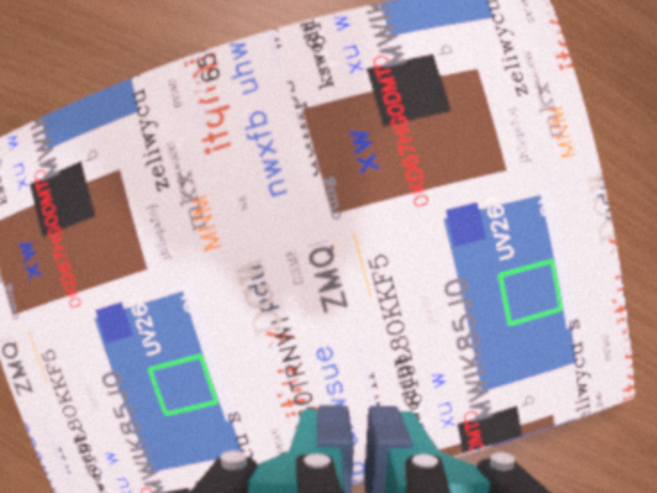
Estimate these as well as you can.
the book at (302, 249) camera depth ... 0.17 m.
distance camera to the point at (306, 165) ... 0.17 m.
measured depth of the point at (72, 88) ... 0.19 m.
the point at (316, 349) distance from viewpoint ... 0.17 m.
